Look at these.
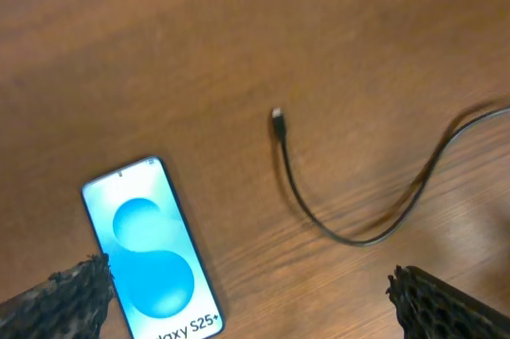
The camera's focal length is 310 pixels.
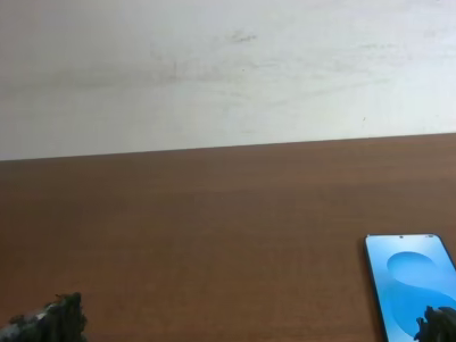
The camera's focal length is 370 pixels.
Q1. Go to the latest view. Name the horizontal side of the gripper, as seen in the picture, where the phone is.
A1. right

